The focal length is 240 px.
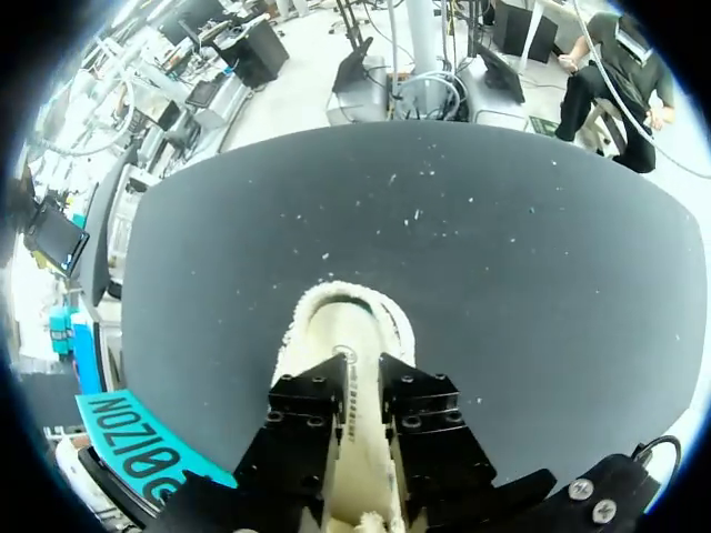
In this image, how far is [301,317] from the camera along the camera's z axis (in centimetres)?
13.7

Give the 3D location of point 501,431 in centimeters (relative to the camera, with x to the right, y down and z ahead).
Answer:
(10.5, 12.2, 13.0)

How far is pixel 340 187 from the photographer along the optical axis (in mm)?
184

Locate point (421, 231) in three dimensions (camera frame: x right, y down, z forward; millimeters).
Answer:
(40, -32, 164)

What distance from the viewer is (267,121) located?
122.6cm

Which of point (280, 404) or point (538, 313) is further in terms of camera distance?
point (538, 313)

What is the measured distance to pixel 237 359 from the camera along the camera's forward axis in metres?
0.187

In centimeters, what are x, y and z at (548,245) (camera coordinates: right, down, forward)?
(14.1, -2.3, 14.0)

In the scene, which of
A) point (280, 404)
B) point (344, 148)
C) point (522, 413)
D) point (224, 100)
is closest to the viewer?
point (280, 404)

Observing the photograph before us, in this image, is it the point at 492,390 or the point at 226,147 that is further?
the point at 226,147

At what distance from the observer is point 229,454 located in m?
0.179

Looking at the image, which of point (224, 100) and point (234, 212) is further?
point (224, 100)

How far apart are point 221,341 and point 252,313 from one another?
0.175 ft

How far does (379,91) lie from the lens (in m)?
0.704

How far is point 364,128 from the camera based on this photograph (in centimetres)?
18.8

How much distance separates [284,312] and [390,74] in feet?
3.479

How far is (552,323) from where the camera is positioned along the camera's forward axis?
133 millimetres

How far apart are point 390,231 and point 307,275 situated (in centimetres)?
7.2

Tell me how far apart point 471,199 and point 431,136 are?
69 millimetres

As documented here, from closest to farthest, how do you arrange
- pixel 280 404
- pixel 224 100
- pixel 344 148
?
pixel 280 404 < pixel 344 148 < pixel 224 100

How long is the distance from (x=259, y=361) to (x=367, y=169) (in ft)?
0.619

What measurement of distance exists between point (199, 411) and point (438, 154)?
14.68 inches

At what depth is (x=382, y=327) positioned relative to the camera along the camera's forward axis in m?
0.125
